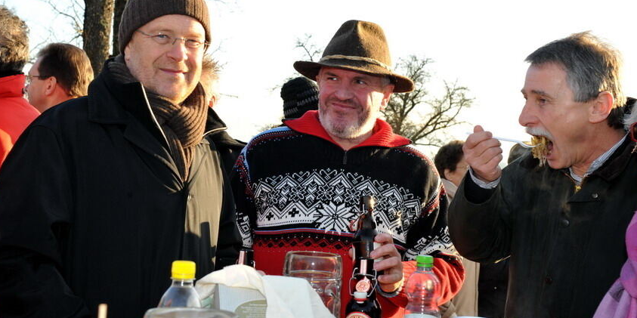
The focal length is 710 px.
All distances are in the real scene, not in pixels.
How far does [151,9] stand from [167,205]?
2.83 ft

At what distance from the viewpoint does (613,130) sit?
343 cm

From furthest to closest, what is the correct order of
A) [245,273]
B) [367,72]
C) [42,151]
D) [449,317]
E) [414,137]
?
[414,137], [449,317], [367,72], [42,151], [245,273]

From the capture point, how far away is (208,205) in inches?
123

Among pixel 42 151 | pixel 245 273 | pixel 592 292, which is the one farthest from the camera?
pixel 592 292

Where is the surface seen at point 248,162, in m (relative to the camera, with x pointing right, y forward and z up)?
(-0.39, 3.93, -0.02)

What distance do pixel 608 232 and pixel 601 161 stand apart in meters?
0.34

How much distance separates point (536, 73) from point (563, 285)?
3.40ft

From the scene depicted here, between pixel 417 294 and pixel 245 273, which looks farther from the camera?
pixel 417 294

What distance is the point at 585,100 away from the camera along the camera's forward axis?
11.1ft

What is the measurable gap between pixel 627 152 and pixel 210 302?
221 centimetres

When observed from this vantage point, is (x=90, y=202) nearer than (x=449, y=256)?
Yes

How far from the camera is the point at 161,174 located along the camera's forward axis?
2922mm

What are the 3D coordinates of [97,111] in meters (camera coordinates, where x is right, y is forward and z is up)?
(-0.89, 2.88, 0.19)

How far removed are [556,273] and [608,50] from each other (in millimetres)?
1132

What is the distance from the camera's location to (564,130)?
3.39m

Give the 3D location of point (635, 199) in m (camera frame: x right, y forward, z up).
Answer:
(1.47, 3.29, -0.19)

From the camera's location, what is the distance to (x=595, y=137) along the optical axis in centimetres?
341

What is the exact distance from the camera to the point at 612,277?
3.21 m

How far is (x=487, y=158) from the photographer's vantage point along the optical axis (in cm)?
320

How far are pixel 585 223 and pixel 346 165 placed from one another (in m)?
1.26

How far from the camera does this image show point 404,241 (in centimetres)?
377

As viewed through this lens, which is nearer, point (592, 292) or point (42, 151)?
point (42, 151)
